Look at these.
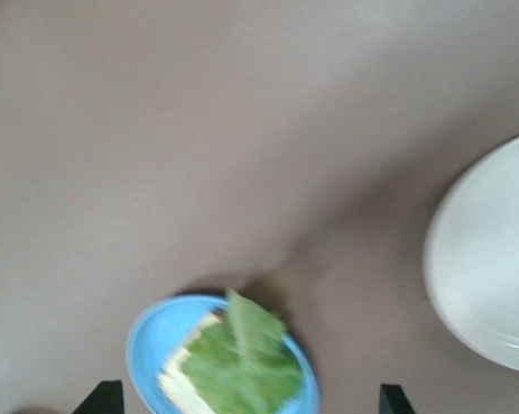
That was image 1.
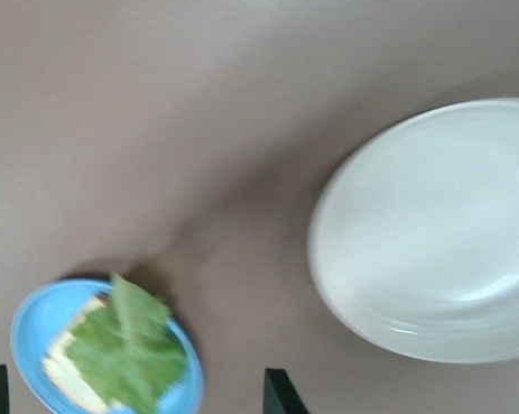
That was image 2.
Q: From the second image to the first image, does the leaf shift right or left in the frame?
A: right
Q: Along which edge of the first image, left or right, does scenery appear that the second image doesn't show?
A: left
